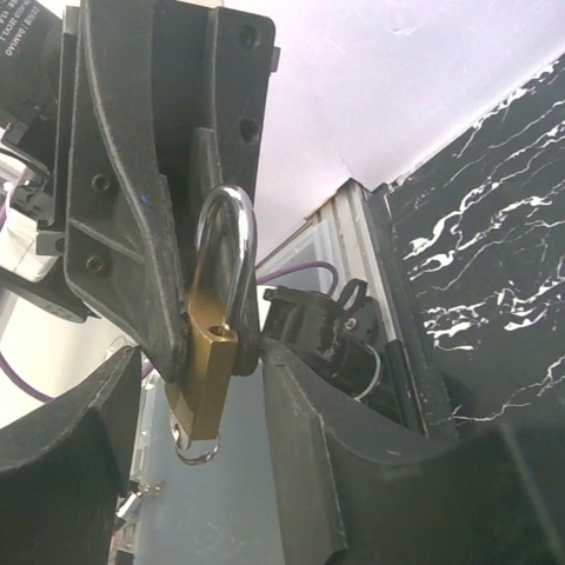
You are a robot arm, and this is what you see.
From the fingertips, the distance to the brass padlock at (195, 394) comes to 0.9 inches.
